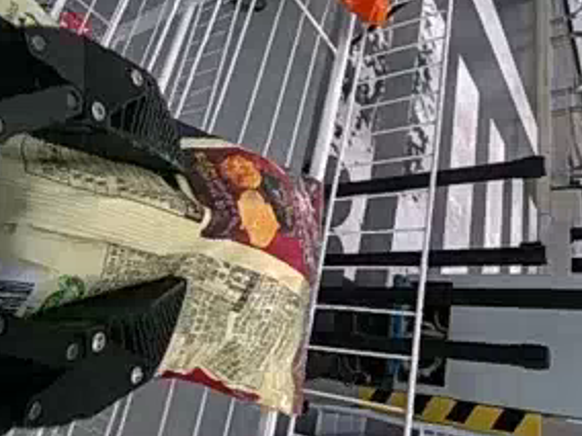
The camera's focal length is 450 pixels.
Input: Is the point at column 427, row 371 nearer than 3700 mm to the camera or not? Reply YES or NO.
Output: YES
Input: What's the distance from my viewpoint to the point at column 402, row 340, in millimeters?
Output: approx. 1389 mm
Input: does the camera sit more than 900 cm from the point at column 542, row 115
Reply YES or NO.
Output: NO
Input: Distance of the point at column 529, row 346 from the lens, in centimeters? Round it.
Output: approx. 122 cm
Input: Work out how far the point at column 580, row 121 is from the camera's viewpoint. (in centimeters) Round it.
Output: approx. 721 cm
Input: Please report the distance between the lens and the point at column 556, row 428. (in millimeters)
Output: approx. 1541 mm
